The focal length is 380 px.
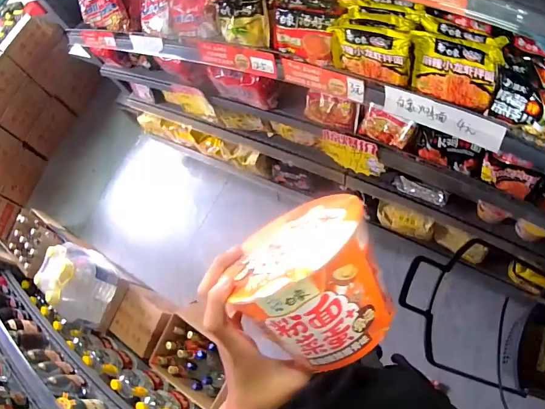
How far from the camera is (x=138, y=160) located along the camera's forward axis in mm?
2162

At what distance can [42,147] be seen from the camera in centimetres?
232.3

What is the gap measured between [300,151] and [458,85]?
767 mm

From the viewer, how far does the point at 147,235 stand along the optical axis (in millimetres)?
1933

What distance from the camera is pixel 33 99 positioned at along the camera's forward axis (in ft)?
7.178

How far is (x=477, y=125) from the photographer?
2.027 ft

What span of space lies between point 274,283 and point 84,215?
232.9 centimetres

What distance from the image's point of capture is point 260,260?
0.313 metres

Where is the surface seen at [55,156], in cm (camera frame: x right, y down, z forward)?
(-156.8, -35.8, 234.8)

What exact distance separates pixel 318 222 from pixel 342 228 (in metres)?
0.035

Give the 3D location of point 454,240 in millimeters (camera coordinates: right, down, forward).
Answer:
(615, 119, 1158)

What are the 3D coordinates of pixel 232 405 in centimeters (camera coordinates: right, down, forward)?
(-4.5, 19.9, 33.5)

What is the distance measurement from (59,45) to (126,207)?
120.3 cm

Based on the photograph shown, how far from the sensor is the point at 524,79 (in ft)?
1.633

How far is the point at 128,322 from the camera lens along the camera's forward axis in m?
1.433

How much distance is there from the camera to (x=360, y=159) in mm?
1001

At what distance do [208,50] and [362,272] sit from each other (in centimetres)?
81.9
